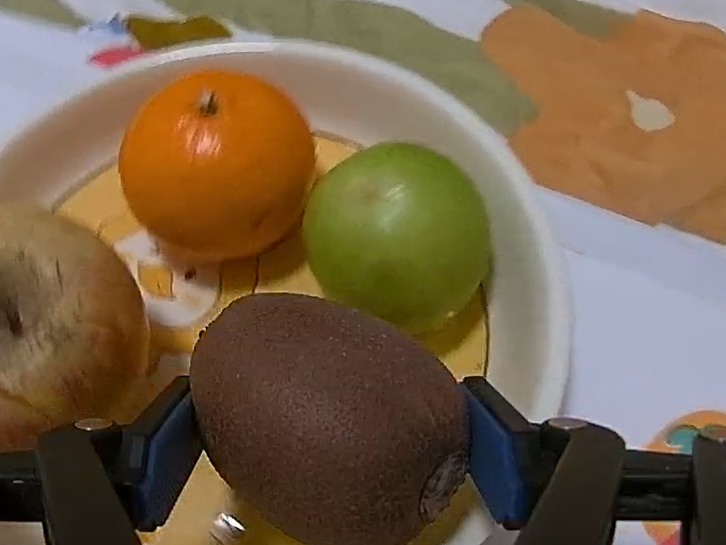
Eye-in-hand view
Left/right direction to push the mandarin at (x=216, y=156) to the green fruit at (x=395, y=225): right.
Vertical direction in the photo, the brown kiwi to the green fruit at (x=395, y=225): up.
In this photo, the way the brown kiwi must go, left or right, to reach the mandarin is left.
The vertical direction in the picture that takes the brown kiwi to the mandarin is up.
